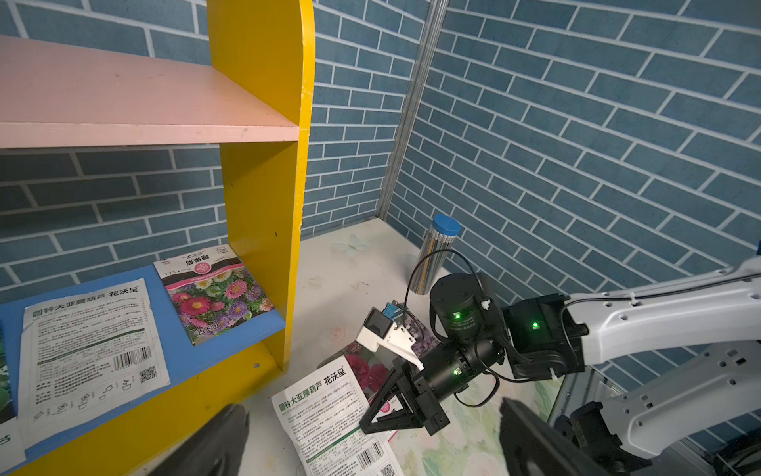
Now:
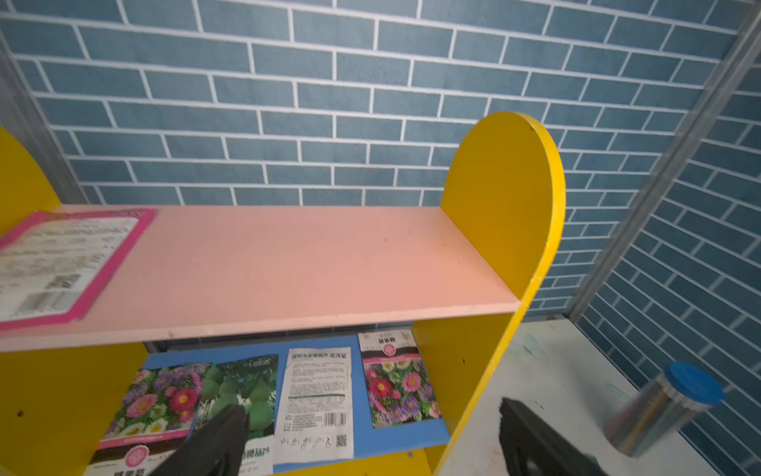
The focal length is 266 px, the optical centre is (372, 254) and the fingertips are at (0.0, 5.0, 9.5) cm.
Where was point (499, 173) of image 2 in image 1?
out of view
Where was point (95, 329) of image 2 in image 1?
out of view
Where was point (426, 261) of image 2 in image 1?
[184, 97]
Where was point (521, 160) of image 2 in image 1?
out of view
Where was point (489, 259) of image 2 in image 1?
[266, 98]
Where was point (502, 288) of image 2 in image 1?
[279, 118]
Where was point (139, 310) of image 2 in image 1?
out of view
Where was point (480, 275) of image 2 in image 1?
[253, 108]
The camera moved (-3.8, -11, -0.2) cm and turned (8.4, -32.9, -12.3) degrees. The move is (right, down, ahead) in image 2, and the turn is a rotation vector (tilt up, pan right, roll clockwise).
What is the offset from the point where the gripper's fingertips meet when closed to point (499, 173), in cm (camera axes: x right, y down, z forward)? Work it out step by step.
Same point in image 1: out of view, so can't triangulate
Depth ≈ 27.6 cm
Right of the camera ≈ 13.2 cm
Down from the camera ≈ -7.8 cm
Offset = (right, down, depth) - fingertips = (13.2, -7.8, 27.6) - (0.0, 5.0, 9.5) = (13.2, -12.8, 18.1) cm
Between the fingers? no
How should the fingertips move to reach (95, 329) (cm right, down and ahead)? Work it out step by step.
Same point in image 1: out of view, so can't triangulate
Depth ≈ 19.0 cm
Right of the camera ≈ -19.8 cm
Down from the camera ≈ 4.9 cm
Offset = (right, down, depth) - fingertips = (-19.8, 4.9, 19.0) - (0.0, 5.0, 9.5) = (-19.8, -0.1, 9.5) cm
Between the fingers? no
